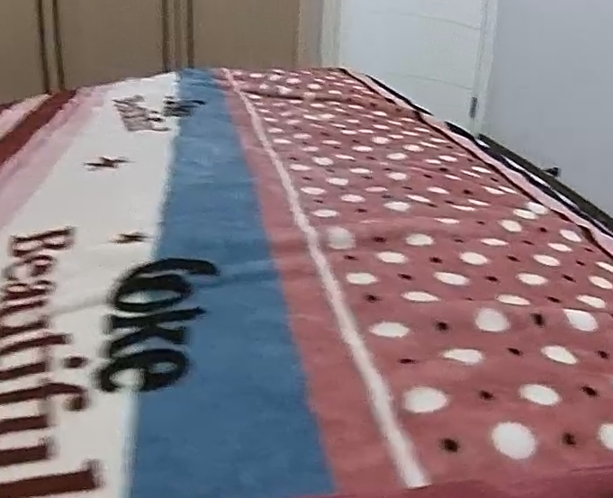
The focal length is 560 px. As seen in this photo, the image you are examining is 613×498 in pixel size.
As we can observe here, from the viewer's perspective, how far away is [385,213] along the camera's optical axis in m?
0.444

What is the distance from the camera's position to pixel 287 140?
652mm

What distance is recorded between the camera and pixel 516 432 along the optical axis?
0.214m

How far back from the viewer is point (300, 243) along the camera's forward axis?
38.4cm

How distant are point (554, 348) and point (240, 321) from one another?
0.560 feet

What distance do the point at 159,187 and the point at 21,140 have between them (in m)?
0.381

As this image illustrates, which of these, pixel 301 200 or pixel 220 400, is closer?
pixel 220 400

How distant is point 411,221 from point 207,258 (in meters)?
0.160

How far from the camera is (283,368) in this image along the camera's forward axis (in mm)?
255

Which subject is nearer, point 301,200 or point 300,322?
point 300,322

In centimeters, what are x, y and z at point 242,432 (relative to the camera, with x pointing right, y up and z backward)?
(-2.6, -7.5, -21.6)

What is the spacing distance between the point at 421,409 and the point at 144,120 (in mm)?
663

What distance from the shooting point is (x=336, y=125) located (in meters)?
0.745

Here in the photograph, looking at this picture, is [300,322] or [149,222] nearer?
[300,322]

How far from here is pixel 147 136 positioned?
26.82 inches

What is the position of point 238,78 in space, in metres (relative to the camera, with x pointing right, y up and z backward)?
(-0.127, 0.347, -1.069)

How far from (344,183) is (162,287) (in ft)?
0.778

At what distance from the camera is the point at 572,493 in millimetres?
174

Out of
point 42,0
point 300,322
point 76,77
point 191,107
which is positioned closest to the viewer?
point 300,322

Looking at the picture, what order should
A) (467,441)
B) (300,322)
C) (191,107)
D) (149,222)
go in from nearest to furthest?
1. (467,441)
2. (300,322)
3. (149,222)
4. (191,107)

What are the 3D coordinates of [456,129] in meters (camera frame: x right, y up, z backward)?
(0.220, 0.186, -0.791)

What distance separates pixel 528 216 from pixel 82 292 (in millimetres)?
369

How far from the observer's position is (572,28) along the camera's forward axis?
2.033 metres
